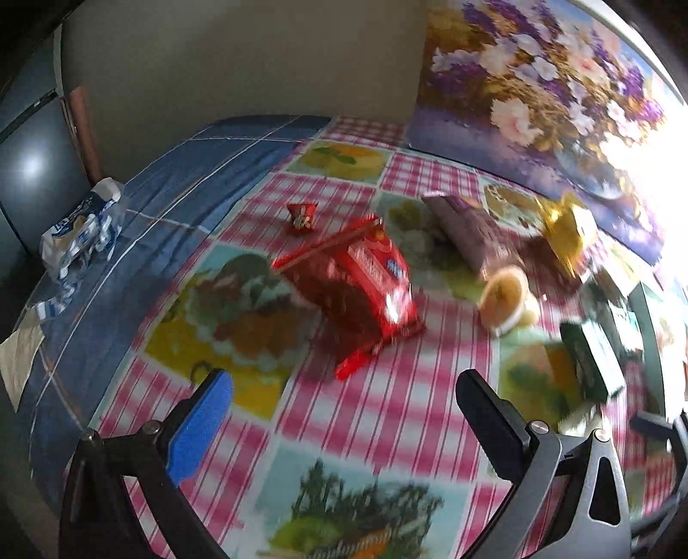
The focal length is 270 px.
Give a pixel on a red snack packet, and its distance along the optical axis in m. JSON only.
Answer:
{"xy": [361, 283], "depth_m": 0.138}

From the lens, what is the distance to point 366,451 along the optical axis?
129 mm

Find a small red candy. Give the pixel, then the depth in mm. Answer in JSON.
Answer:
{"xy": [302, 217], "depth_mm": 217}

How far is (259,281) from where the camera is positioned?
0.644 ft

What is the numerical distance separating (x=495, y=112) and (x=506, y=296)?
311 mm

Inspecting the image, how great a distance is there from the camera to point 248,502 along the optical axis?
0.348ft

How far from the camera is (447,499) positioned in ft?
0.356

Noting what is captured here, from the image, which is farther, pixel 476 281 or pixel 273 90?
pixel 273 90

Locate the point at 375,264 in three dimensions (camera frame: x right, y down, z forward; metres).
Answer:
(0.018, -0.017, 0.143)

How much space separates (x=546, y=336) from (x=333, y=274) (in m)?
0.185

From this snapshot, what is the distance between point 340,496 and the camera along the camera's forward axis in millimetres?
112

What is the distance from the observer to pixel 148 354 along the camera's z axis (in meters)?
0.154

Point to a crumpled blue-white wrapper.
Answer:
(81, 232)

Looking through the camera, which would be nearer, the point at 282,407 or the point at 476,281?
the point at 282,407

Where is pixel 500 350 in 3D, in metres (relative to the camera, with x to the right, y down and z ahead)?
(0.115, 0.040, 0.165)

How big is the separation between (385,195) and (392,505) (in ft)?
0.899

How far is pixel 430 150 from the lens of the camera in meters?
0.344

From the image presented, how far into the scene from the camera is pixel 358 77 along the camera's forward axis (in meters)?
0.374

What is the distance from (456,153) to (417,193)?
0.477 ft
